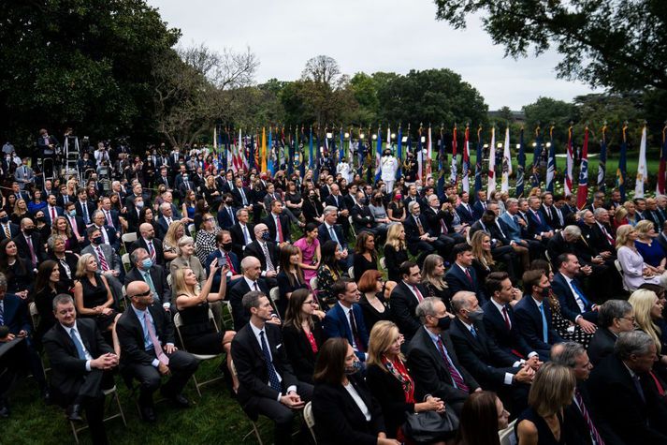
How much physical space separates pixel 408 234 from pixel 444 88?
44.8 meters

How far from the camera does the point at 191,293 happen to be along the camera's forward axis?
621 cm

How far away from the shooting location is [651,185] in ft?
63.9

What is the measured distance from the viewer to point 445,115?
50.2 metres

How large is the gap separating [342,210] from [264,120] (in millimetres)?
33646

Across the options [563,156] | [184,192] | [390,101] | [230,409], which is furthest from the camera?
[390,101]

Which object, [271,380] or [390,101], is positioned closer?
[271,380]

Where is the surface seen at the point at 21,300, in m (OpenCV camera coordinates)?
(-3.66, 0.91, 6.16)

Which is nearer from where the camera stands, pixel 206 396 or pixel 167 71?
pixel 206 396

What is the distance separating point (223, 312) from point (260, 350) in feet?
12.1

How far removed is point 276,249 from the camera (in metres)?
8.66

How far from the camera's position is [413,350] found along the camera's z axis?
15.3ft

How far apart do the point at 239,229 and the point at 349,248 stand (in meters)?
3.22

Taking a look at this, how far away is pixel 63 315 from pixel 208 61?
27197mm

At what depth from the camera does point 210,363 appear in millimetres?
6855

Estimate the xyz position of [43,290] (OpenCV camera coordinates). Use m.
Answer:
(-3.45, 0.81, 6.23)

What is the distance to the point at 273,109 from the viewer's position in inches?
2133

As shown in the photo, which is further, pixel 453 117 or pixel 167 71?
pixel 453 117

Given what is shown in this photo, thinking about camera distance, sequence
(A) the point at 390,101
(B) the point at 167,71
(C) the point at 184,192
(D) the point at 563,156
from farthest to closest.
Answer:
(A) the point at 390,101 → (D) the point at 563,156 → (B) the point at 167,71 → (C) the point at 184,192

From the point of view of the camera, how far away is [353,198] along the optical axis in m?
13.0

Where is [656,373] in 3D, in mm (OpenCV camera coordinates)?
(3144, 1467, 5109)

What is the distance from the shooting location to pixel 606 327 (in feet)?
16.2

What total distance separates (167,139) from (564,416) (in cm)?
2799
